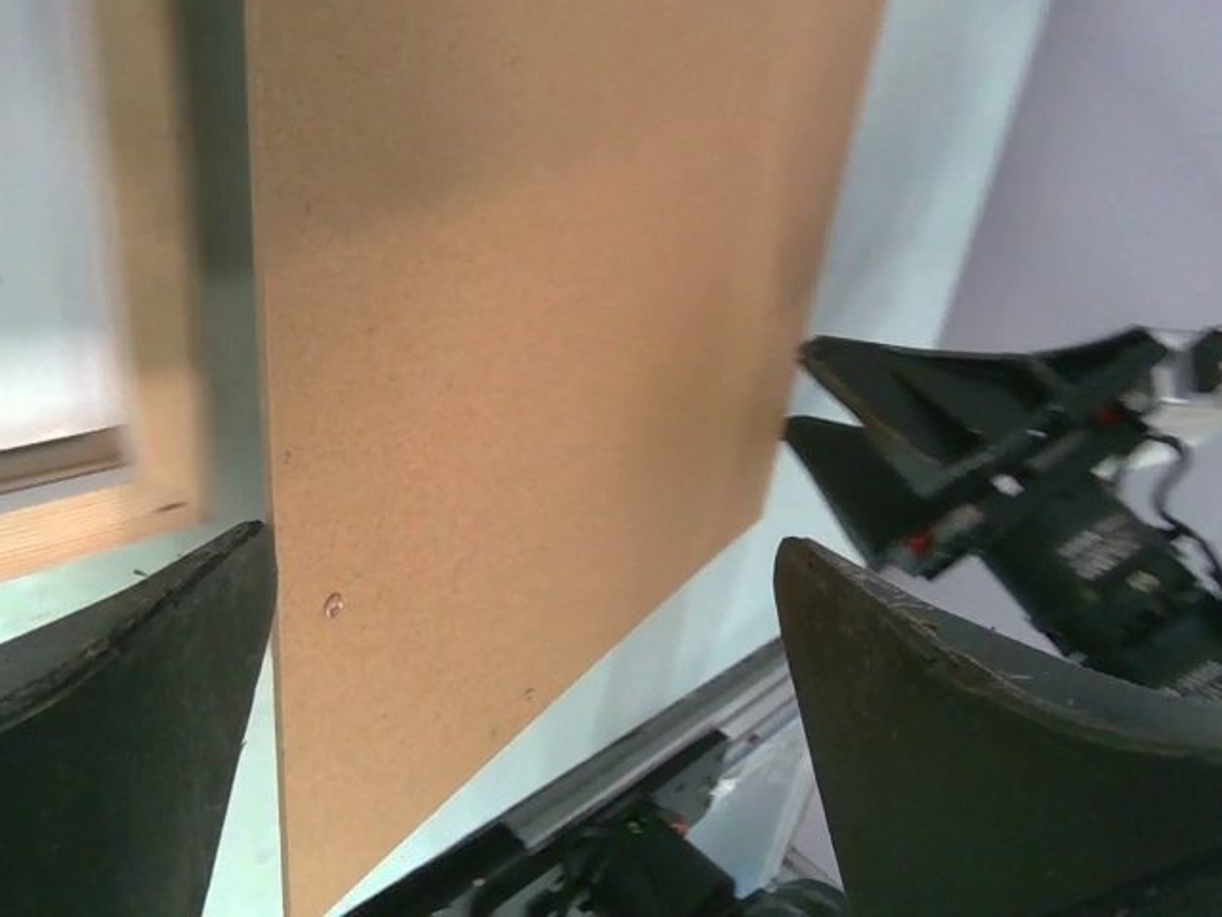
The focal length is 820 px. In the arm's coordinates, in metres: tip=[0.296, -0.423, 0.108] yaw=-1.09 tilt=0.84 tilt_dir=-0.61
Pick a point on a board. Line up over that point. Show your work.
Board: pixel (531, 344)
Where the gripper would land: (318, 426)
Error right in the picture ≈ 0.074 m
Error up in the picture ≈ -0.003 m
Picture right, in the arm's axes = (cos(yaw), sin(yaw)) = (cos(-1.09), sin(-1.09)) = (0.462, -0.887)
Picture up, in the arm's axes = (-sin(yaw), cos(yaw)) = (0.887, 0.462)
Move = error right * picture right + error up * picture up = 0.074 * (0.462, -0.887) + (-0.003) * (0.887, 0.462) = (0.032, -0.067) m
Target = tip + move = (0.296, -0.423) + (0.032, -0.067) = (0.328, -0.490) m
Distance to move = sqrt(0.032^2 + (-0.067)^2) = 0.074 m
Lined up to begin with (within 0.02 m)? 0.074 >= 0.02, so no
